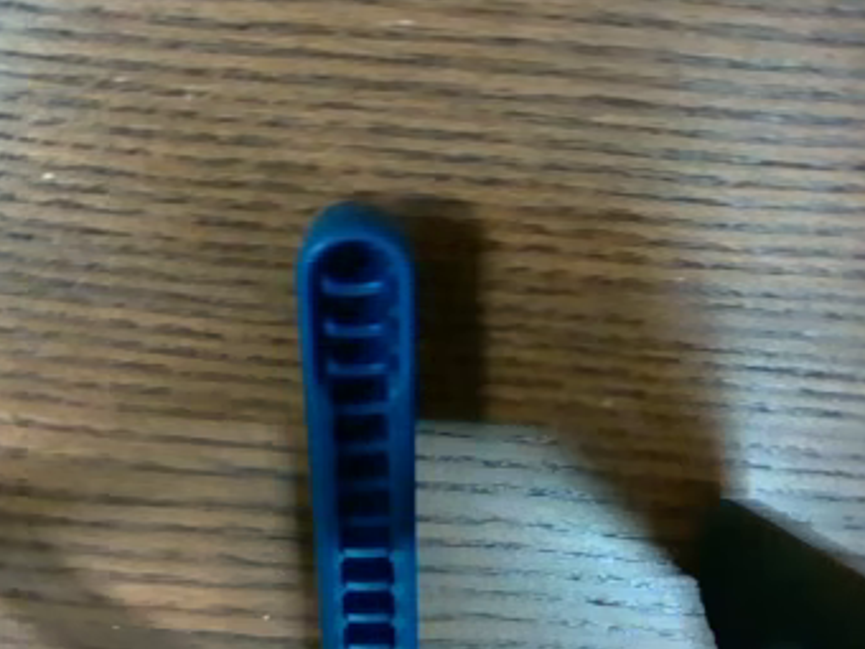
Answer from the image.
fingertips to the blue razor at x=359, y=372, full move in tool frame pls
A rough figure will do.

Right by 0 centimeters / up by 3 centimeters / back by 1 centimeter.

